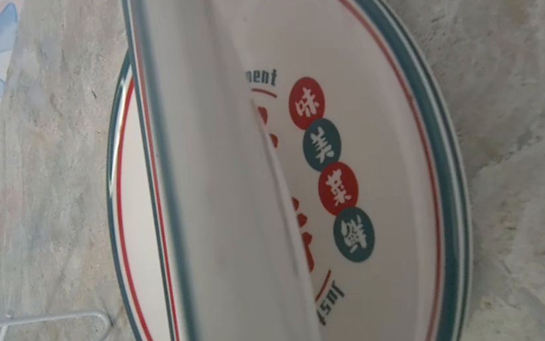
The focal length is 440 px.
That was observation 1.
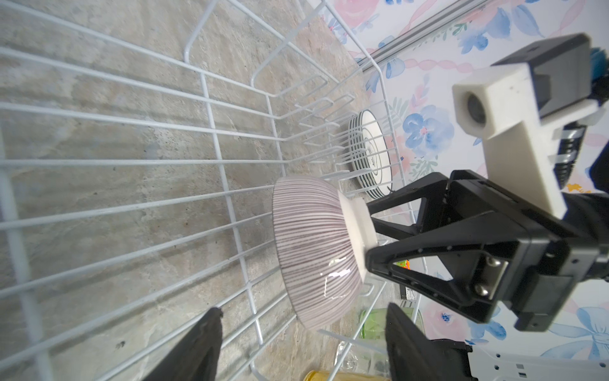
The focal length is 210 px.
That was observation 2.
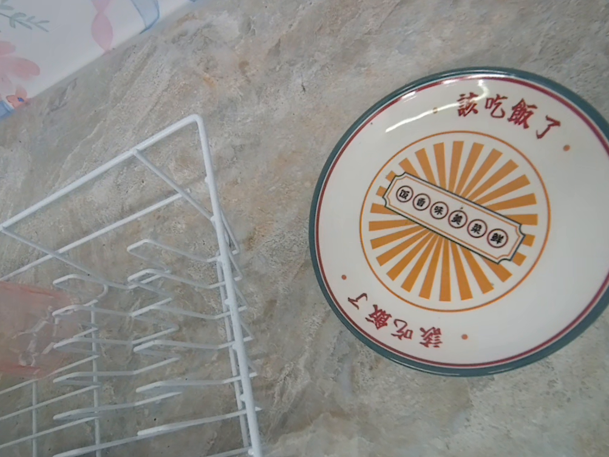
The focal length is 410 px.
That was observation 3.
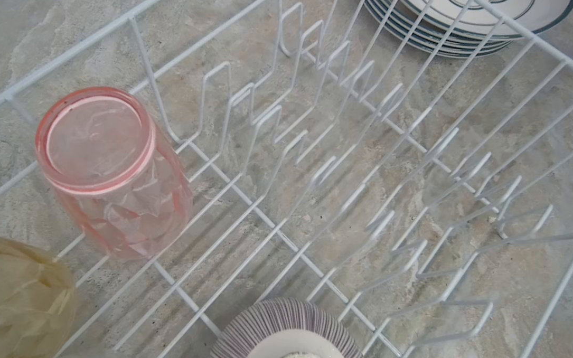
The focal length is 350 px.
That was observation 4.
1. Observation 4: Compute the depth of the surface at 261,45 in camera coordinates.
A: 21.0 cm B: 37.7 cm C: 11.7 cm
B
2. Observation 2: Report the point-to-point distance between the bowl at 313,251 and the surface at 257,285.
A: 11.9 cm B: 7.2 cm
A
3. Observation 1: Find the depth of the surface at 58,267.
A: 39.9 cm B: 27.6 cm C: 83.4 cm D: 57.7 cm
A
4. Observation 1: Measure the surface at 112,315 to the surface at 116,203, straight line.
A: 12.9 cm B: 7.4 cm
A
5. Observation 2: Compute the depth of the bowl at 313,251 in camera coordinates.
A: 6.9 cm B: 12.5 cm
B
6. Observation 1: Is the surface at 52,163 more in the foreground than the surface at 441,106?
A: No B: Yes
A
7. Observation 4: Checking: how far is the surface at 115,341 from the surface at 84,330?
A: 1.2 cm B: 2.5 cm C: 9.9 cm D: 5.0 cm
B
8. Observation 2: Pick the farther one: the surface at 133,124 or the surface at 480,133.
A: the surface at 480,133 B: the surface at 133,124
B
